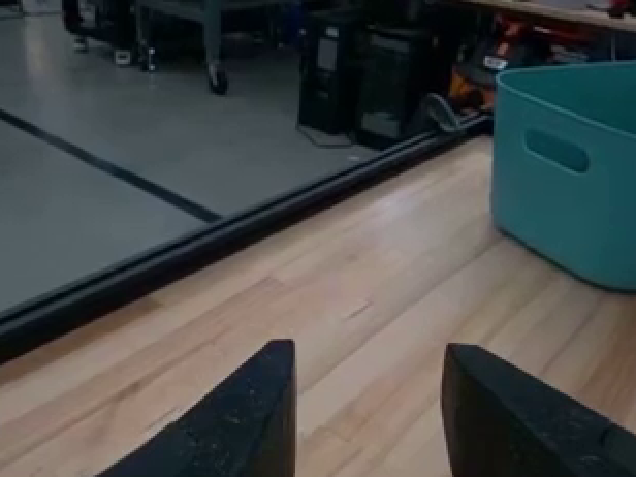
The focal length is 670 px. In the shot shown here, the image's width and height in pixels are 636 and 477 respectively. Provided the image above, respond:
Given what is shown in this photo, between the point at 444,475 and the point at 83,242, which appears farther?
the point at 83,242

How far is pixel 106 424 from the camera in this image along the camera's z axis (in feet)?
1.06

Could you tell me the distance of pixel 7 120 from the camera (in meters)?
3.04

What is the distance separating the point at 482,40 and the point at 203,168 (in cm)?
129.3

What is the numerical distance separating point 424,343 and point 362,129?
2.81 meters

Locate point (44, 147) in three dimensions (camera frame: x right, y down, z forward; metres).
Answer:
(-1.145, -0.379, 2.801)

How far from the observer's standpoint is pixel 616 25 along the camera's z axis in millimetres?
2309

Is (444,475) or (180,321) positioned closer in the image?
(444,475)

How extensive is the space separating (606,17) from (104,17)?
10.059 ft

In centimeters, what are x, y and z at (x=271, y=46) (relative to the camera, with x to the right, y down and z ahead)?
(-32.6, -134.8, 474.0)

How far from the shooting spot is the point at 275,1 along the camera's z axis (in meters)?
3.85

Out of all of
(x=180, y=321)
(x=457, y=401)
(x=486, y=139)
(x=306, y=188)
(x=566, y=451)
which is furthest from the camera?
(x=486, y=139)

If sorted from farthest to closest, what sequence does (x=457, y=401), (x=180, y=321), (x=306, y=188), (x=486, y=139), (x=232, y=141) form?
(x=232, y=141), (x=486, y=139), (x=306, y=188), (x=180, y=321), (x=457, y=401)

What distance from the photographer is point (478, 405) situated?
0.284 ft

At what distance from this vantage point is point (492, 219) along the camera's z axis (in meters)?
0.57

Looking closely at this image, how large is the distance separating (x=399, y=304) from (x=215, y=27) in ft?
11.52

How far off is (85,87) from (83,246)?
183.5 centimetres

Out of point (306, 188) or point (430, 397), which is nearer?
point (430, 397)

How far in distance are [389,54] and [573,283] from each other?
2548 mm

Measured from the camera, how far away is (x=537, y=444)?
70mm

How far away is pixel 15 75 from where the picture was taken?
145.48 inches

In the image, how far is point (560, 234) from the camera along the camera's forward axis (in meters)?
0.50

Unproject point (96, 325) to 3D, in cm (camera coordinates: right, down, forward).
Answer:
(-13.1, 5.1, 39.2)
